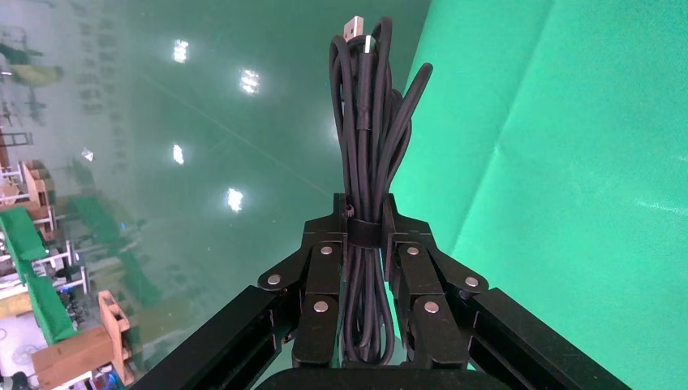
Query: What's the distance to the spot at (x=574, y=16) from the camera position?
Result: 280 millimeters
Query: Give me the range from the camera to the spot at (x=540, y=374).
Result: 82 millimeters
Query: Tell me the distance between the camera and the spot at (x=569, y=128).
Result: 301 millimeters
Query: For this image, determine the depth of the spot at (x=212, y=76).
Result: 592 millimeters
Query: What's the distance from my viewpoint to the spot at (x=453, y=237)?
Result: 394 millimeters
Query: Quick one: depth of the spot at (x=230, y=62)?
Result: 554 millimeters
